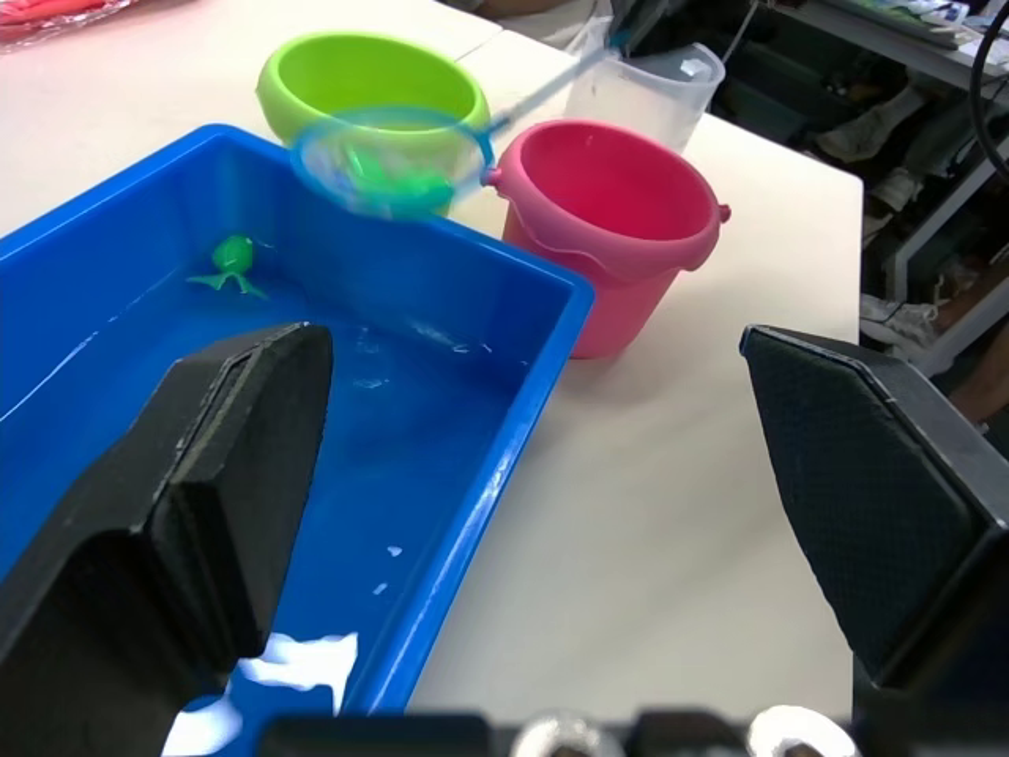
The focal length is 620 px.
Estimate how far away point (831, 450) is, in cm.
7.5
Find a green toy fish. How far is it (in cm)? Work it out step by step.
Position in the image: (235, 261)
Opposite edges: (226, 283), (234, 234)
Size in the image = √((234 − 226)² + (283 − 234)²) = 50 px
Physical size ≈ 2.4 cm
Distance from the camera = focal length × physical size ÷ size in the image = 620 × 2.4 ÷ 50 = 29.8 cm
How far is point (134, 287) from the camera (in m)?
0.268
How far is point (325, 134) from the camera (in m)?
0.278
